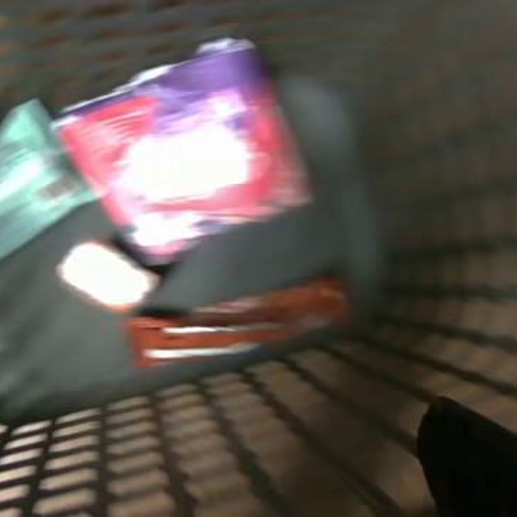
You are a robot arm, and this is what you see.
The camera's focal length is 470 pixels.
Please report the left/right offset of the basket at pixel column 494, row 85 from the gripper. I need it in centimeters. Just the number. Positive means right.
16.6

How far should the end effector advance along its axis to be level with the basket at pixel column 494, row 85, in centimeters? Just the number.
20.1

